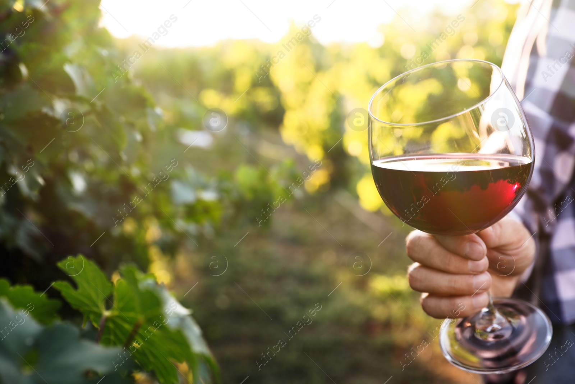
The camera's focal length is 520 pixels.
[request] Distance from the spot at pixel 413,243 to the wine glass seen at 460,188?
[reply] 7.0 cm
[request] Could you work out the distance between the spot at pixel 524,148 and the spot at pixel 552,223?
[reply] 17.3 cm
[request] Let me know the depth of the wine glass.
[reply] 30.5 cm
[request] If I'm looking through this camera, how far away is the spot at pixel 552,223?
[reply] 45.6 cm
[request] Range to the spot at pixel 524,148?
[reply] 31.7 cm
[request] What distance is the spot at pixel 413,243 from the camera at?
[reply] 36.3 cm
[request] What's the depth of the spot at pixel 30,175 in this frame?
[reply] 36.4 cm
